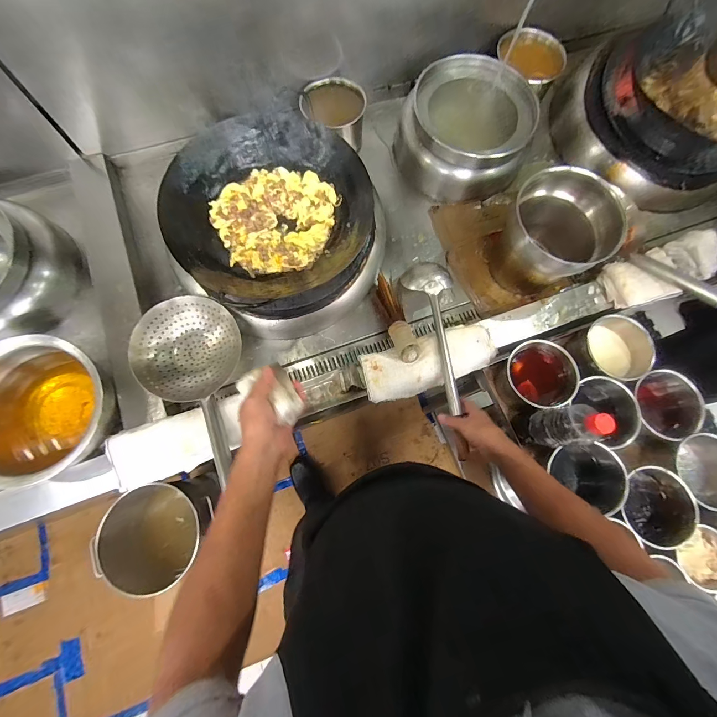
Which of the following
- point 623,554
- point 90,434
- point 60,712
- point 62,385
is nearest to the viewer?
point 623,554

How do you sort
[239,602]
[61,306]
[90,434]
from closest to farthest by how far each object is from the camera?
[239,602], [90,434], [61,306]

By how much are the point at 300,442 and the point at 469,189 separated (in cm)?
124.7

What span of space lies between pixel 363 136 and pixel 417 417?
3.777 feet

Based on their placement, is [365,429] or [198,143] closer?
[198,143]

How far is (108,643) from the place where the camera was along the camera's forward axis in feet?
4.841

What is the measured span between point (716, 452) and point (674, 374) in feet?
0.611

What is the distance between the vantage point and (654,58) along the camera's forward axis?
3.204 feet

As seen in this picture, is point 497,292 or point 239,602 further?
point 497,292

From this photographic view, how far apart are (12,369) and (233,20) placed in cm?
91.2

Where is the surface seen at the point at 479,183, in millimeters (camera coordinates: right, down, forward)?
(351, -504, 981)

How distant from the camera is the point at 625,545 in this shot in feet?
1.538

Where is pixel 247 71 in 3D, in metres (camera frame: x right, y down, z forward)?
(-0.235, -0.609, 0.721)

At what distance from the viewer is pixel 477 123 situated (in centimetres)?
96.6

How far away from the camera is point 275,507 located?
60.00 inches

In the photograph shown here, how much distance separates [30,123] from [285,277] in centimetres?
85.6

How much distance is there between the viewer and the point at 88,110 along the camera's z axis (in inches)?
34.27

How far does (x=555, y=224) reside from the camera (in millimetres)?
1062

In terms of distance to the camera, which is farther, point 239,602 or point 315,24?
point 315,24

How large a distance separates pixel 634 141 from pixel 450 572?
131.0 centimetres

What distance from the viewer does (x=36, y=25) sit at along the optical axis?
715 millimetres

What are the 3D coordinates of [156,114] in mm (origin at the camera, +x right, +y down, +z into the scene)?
(-549, -663, 922)

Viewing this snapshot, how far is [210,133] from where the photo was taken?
0.770 metres
